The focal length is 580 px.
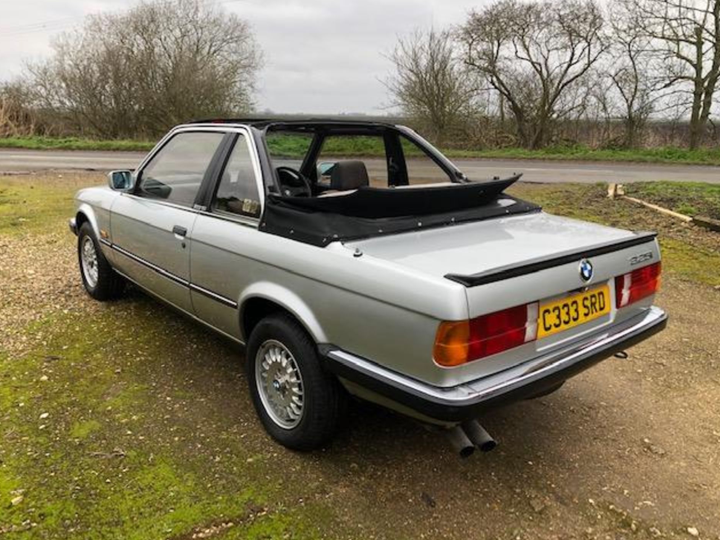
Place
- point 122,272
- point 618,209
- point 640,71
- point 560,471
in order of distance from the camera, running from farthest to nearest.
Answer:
point 640,71, point 618,209, point 122,272, point 560,471

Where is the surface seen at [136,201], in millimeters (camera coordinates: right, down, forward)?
(-1664, -507, 4301)

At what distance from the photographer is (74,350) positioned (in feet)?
13.8

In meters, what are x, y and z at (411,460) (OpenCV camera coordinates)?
(0.26, 0.98, 2.98)

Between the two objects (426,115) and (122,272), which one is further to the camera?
(426,115)

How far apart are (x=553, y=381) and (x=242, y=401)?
1.90 m

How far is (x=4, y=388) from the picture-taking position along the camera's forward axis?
360 centimetres

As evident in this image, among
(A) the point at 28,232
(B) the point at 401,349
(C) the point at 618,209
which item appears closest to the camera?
(B) the point at 401,349

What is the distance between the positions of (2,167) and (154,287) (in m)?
14.5

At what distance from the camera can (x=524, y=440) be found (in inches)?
125

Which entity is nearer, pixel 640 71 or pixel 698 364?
pixel 698 364

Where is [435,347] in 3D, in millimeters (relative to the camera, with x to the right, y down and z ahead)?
(289, 297, 2221)

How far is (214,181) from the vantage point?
3520 mm

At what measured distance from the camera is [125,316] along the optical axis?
487 centimetres

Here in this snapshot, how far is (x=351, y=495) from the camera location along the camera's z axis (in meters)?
2.70

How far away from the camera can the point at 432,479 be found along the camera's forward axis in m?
2.83

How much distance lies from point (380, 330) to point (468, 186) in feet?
4.17

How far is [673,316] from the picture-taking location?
4976 millimetres

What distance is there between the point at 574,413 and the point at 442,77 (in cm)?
1988

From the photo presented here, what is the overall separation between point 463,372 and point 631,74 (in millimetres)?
22361

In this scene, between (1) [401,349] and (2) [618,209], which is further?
(2) [618,209]

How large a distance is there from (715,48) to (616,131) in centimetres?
413

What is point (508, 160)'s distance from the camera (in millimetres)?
19068
